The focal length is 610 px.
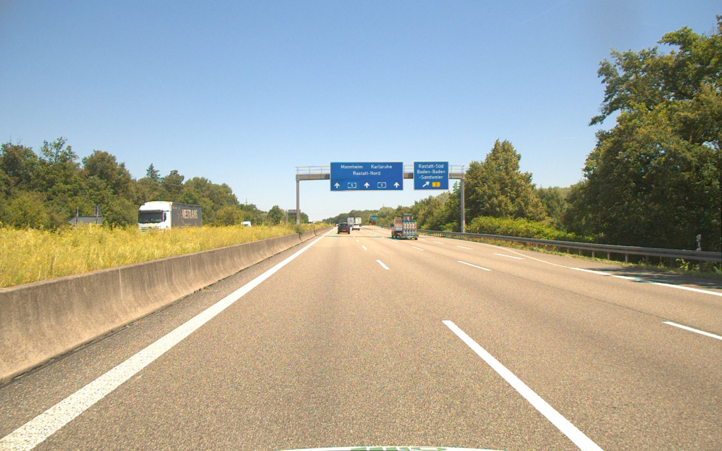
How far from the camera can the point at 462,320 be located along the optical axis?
394 inches

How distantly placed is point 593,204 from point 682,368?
33.7 meters

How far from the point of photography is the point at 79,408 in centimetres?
498

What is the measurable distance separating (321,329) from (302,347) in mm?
1363

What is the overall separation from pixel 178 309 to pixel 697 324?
8769 mm

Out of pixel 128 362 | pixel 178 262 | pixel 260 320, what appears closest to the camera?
pixel 128 362

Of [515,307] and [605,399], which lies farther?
[515,307]

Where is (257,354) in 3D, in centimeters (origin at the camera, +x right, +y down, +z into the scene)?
(-130, 149, 717)

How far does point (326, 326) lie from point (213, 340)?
186 centimetres

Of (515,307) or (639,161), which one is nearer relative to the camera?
(515,307)

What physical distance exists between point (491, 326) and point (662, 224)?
3288 centimetres

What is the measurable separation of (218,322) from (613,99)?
39.4 metres

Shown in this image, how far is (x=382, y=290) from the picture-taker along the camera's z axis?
14664 millimetres

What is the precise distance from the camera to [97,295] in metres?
8.21

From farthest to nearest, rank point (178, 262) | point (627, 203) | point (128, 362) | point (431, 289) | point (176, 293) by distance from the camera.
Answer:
point (627, 203), point (431, 289), point (178, 262), point (176, 293), point (128, 362)

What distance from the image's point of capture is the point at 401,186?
252ft

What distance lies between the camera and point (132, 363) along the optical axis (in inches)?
261

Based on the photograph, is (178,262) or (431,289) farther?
(431,289)

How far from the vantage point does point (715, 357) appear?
7.29 meters

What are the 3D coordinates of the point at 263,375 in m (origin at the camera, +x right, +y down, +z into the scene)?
(-1.06, 1.50, 6.21)

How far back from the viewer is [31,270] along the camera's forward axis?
723 cm

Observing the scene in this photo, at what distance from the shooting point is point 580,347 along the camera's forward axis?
7745 millimetres

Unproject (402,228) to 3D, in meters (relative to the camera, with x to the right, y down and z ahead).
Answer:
(4.12, 0.73, 69.37)
